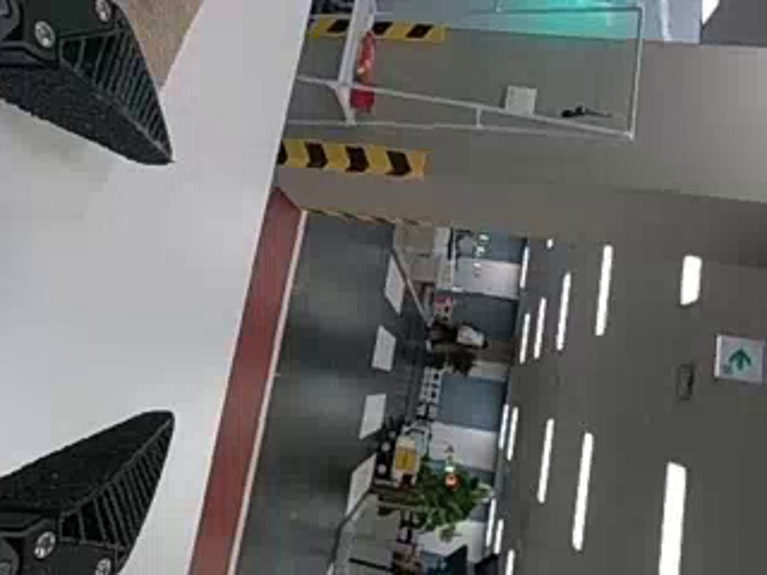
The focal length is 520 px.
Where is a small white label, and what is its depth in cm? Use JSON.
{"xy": [741, 353], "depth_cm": 276.4}
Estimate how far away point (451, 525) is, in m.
8.420
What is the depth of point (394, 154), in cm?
228.0
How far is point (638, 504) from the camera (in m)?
4.362
